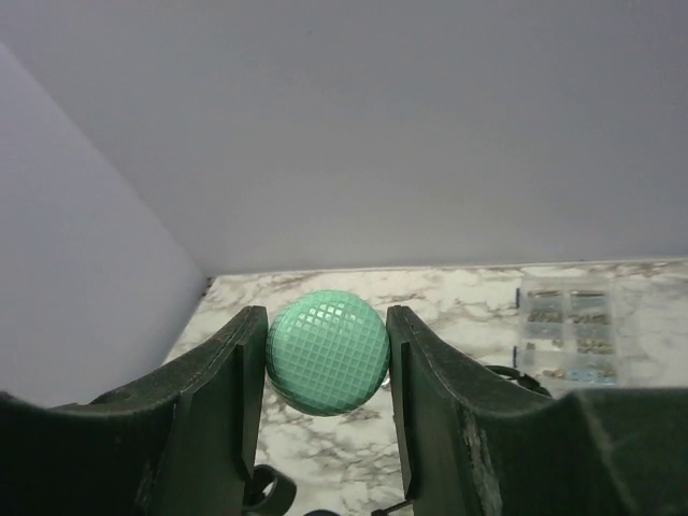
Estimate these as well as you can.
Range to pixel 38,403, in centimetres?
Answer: 76.5 centimetres
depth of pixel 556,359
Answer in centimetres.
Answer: 64.6 centimetres
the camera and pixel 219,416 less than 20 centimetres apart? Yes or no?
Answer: Yes
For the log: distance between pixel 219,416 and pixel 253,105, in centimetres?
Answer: 71.1 centimetres
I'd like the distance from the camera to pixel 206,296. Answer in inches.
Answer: 42.6 inches
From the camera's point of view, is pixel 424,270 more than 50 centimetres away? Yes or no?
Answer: Yes
